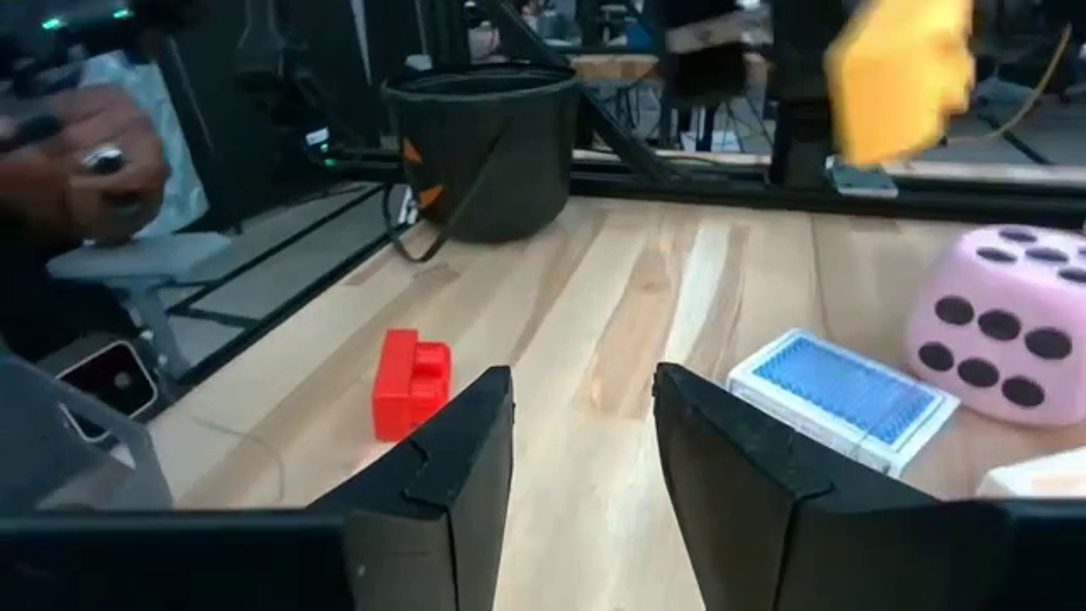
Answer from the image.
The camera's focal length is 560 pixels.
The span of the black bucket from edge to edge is 14.7 cm.
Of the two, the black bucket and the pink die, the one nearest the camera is the pink die.
